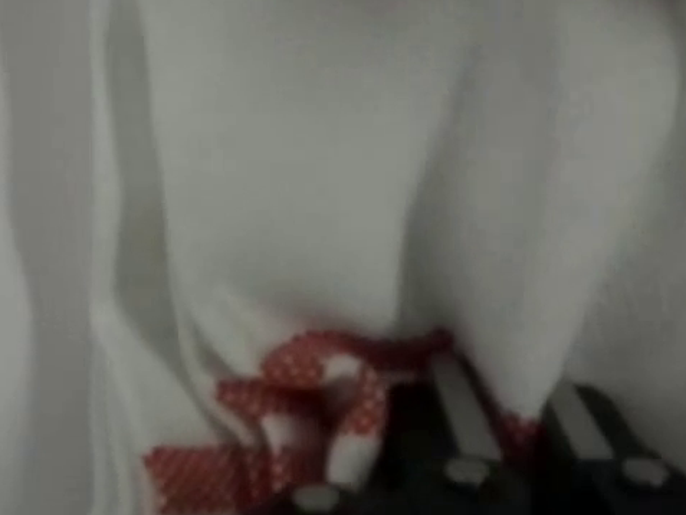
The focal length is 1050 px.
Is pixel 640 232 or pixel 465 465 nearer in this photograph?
pixel 465 465

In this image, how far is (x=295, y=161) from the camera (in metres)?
0.149

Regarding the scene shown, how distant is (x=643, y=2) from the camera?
0.481ft

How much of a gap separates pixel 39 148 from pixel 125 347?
32 millimetres

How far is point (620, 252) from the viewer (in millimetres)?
155

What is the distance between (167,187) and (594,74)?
61mm

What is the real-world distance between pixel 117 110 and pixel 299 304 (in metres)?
0.039

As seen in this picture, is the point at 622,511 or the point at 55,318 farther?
the point at 55,318

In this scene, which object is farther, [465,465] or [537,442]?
[537,442]

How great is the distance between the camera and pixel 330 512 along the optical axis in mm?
117

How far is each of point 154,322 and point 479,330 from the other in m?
0.049

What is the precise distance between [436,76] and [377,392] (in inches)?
1.78

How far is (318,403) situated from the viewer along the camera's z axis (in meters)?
0.155

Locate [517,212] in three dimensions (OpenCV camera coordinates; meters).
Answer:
(0.024, -0.006, 0.149)

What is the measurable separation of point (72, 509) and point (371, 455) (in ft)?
0.188

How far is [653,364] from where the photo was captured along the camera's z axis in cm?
16.0

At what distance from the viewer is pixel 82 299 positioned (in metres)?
0.164

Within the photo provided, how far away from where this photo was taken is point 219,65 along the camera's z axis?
14.7 cm

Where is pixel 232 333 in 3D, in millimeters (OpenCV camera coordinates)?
(-16, 11, 153)

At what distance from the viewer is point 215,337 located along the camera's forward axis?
0.153 meters

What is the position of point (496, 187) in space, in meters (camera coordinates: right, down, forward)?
(0.021, -0.010, 0.149)
